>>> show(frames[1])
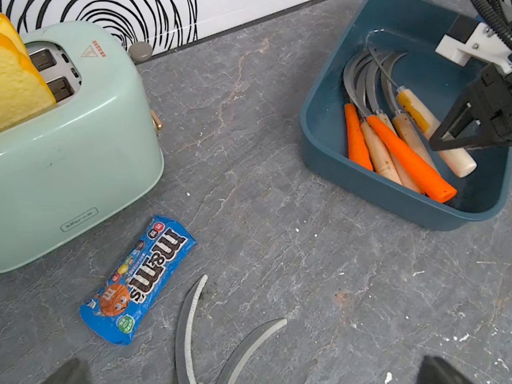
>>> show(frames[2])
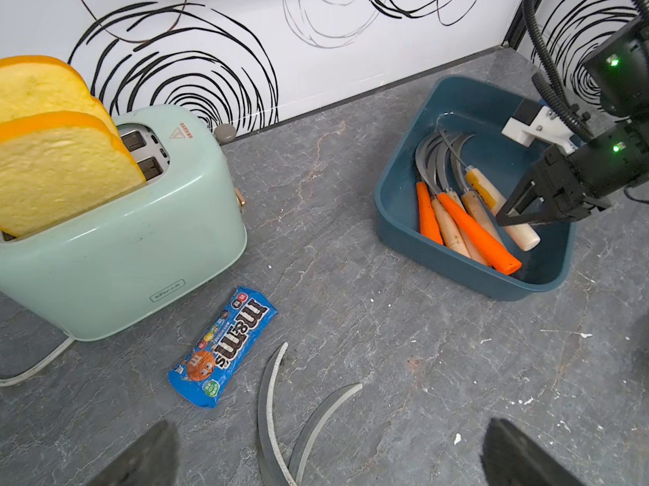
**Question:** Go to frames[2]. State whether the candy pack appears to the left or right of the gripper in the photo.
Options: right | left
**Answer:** left

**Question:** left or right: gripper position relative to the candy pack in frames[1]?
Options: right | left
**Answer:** right

